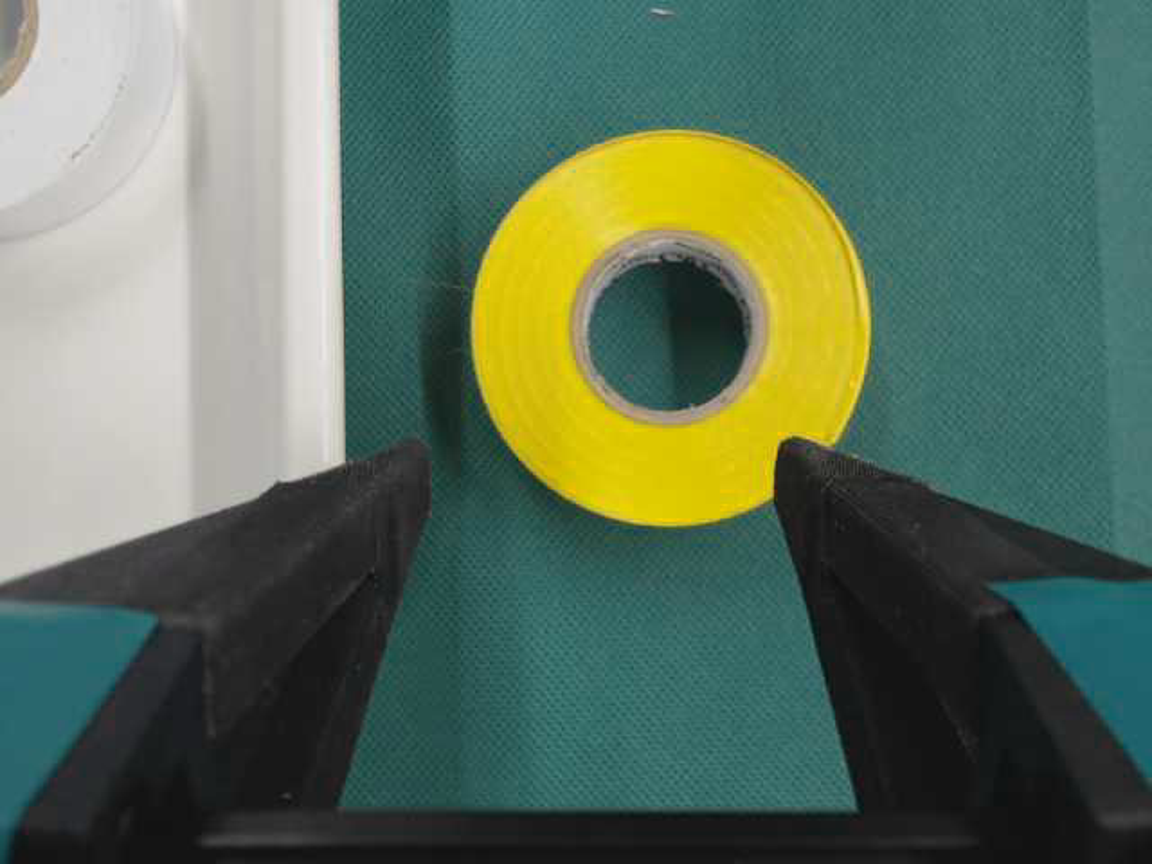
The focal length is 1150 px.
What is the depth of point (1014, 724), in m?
0.091
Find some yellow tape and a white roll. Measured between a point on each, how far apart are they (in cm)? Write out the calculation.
Yellow tape: pixel (645, 197), depth ≈ 21.1 cm
White roll: pixel (85, 107), depth ≈ 21.8 cm
Gap across the image ≈ 10.8 cm
Depth gap = 21.8 - 21.1 = 0.7 cm
Total distance = √(gap across the image² + depth gap²) = √(10.8² + 0.7²) = 10.8 cm
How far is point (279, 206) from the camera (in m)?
0.192
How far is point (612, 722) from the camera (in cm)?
22.5
